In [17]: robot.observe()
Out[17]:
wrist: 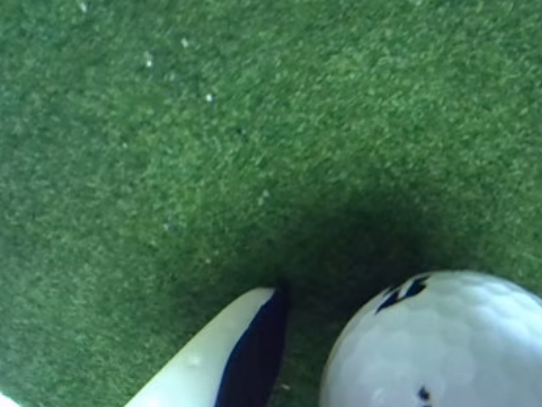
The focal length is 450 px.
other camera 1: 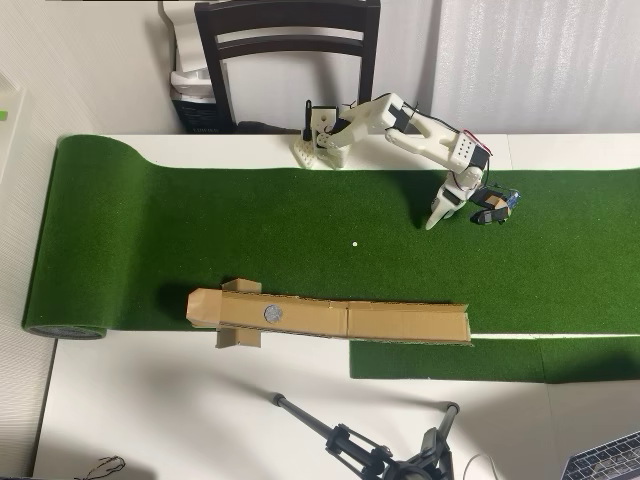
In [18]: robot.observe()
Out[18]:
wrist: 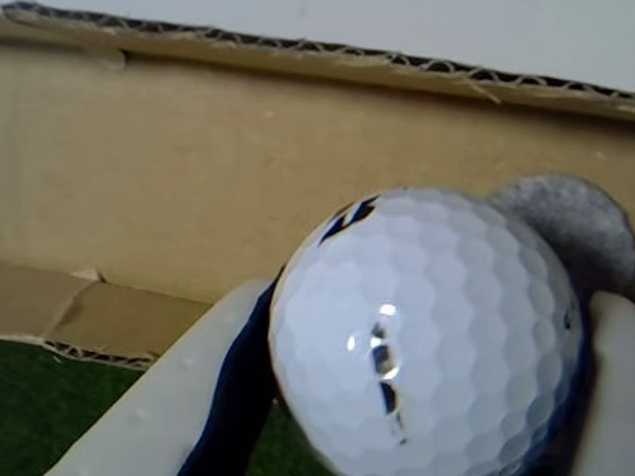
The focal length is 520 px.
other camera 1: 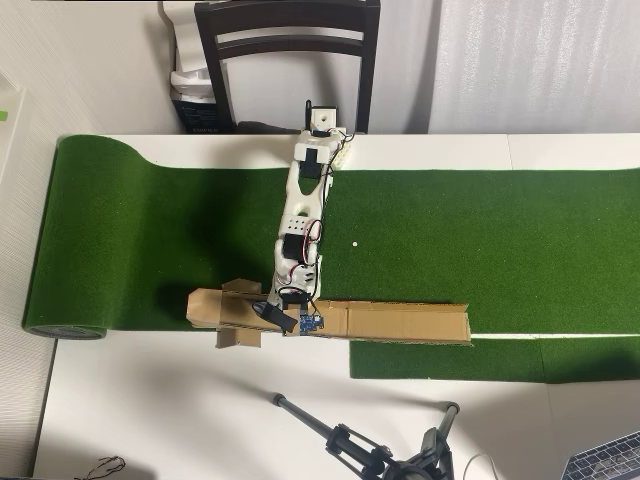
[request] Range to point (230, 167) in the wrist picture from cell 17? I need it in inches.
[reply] 4.0
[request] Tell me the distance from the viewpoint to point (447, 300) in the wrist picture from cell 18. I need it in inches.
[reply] 3.2
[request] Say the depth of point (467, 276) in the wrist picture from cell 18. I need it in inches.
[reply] 3.3
